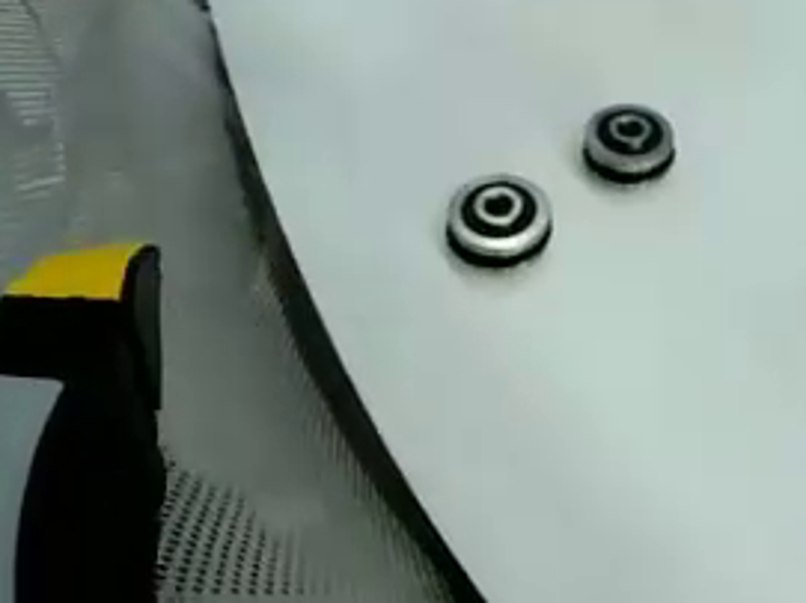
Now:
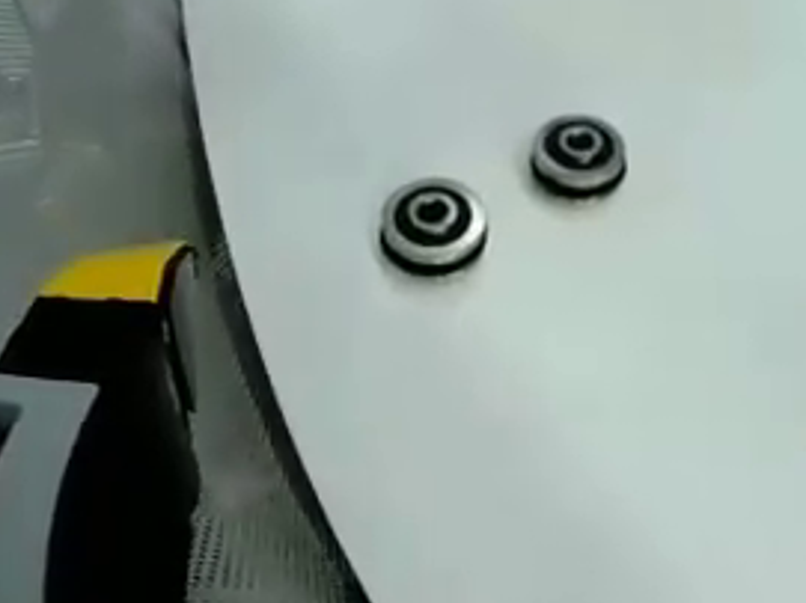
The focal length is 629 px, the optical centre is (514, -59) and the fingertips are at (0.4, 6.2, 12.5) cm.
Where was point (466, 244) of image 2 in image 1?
[532, 235]
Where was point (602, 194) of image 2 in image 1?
[653, 178]
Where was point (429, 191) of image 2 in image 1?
[494, 186]
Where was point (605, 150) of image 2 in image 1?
[654, 135]
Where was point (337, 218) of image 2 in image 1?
[400, 216]
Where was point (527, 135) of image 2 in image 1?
[578, 125]
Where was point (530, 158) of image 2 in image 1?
[583, 148]
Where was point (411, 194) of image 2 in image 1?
[477, 190]
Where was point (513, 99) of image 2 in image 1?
[546, 96]
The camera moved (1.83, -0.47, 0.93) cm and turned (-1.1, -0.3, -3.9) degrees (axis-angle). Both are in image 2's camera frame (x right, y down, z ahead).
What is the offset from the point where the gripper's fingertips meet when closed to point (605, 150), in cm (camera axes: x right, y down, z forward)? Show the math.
Match in image 1: (654, 135)
Lens distortion: small
Corrected for the turn = (654, 135) rotated by (1.1, 0.3, 3.9) degrees = (644, 131)
Parallax in x = 644 - 605 = 39 px
Pixels from centre = 644 - 514 = 130 px
Depth = (focal length * move right - pixels from centre * move ahead) / parallax = (629 * 1.83 - 130 * 0.93) / 39 = (1151.07 - 120.9) / 39 = 1030.17 / 39 = 26.4 cm
Right of the camera ≈ 4.0 cm
Down from the camera ≈ 9.2 cm
Offset = (right, down, depth) - fingertips = (4.0, 9.2, 26.4) - (0.4, 6.2, 12.5) = (3.6, 3.0, 13.9) cm
Between the fingers? no
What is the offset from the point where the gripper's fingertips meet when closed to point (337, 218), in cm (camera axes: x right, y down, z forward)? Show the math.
Match in image 1: (400, 216)
Lens distortion: too large to triangulate
Depth ≈ 24.5 cm
Right of the camera ≈ -7.6 cm
Down from the camera ≈ 11.9 cm
Offset = (right, down, depth) - fingertips = (-7.6, 11.9, 24.5) - (0.4, 6.2, 12.5) = (-8.0, 5.7, 12.0) cm
Between the fingers? no
